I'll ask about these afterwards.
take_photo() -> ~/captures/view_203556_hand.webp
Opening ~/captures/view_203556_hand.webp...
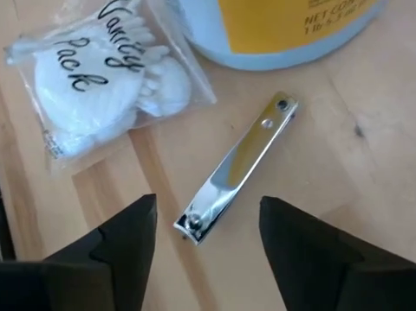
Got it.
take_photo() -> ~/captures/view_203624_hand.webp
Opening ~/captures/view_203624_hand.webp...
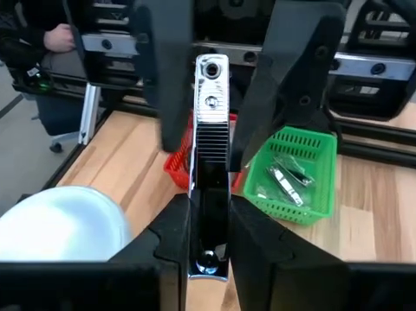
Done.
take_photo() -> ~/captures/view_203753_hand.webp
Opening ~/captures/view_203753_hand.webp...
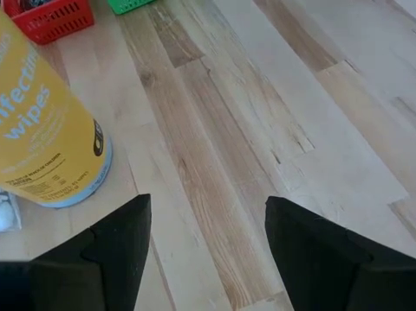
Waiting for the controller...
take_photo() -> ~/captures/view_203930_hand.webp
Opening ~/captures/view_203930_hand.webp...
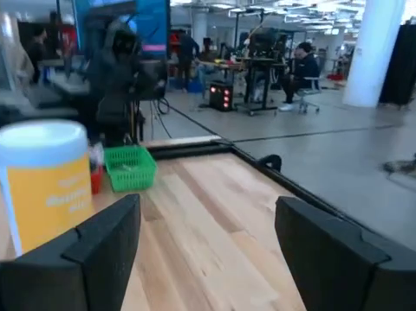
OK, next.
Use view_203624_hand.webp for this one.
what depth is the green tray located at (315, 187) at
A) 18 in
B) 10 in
A)
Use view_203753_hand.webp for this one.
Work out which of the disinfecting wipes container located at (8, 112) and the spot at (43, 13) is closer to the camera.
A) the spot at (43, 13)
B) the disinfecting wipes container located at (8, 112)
B)
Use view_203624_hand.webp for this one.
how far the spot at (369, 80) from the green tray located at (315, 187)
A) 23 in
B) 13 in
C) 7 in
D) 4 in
B)
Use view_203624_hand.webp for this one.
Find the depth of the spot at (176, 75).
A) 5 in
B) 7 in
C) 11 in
A)
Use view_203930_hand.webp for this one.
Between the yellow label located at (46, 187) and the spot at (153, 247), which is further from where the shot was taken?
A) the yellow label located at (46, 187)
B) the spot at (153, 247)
B)
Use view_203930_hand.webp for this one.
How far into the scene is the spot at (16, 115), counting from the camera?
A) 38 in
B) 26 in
A)
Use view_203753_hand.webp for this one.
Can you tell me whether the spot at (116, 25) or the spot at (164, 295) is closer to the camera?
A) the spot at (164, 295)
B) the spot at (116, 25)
A)
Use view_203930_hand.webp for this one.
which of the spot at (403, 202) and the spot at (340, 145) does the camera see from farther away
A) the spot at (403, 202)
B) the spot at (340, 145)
B)
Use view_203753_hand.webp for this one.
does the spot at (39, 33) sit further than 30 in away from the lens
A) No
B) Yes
A)
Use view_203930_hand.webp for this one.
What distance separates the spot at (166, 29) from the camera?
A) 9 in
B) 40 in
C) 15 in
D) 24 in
B)
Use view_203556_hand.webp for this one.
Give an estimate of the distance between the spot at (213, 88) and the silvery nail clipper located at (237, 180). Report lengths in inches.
2 in
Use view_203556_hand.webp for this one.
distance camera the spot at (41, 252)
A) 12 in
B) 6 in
B)
